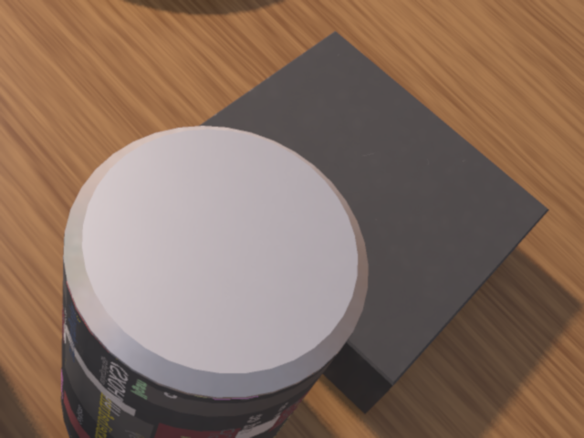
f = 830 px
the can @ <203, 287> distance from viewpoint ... 188 millimetres
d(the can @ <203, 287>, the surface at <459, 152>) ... 176 millimetres
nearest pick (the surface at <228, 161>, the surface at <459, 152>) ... the surface at <228, 161>
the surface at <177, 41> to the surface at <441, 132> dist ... 126 millimetres
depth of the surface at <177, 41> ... 372 millimetres
